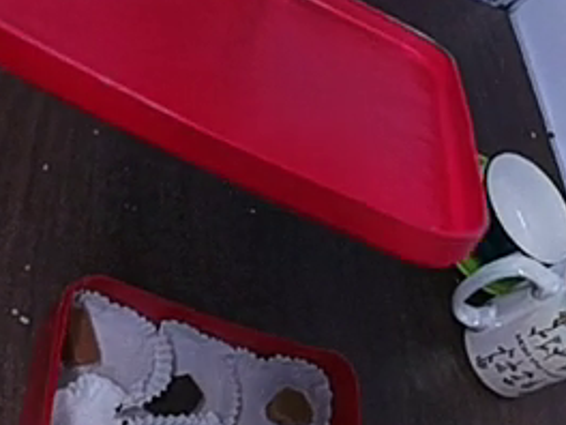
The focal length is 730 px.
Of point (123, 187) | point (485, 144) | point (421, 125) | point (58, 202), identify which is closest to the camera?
point (421, 125)

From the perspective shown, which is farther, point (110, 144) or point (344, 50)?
point (110, 144)

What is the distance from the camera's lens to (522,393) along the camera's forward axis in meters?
0.569

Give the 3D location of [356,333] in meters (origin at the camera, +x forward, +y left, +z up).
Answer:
(0.533, -0.053, -0.089)

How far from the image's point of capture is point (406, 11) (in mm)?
767

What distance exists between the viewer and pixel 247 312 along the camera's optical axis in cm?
49.1

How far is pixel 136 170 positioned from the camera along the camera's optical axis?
492 mm

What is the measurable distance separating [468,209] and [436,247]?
35 millimetres

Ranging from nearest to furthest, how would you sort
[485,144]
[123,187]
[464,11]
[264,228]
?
[123,187] → [264,228] → [485,144] → [464,11]

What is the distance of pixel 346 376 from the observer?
444 mm

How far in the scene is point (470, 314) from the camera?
0.557 meters

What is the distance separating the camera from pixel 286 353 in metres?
0.449

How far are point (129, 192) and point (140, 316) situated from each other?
0.324ft

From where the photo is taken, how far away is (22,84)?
0.467m

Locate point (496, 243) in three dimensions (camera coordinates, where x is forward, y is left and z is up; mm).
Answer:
(587, -176, -28)

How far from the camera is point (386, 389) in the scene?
523mm

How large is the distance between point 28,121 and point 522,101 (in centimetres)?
57.9

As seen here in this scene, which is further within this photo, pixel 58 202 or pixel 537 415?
pixel 537 415

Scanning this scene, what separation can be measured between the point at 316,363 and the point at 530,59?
613 mm

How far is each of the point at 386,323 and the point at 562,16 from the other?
1.759 ft

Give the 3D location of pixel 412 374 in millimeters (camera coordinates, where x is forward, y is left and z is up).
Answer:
(543, -95, -125)

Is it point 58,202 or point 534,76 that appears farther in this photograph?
point 534,76

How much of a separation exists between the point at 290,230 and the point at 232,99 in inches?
13.09
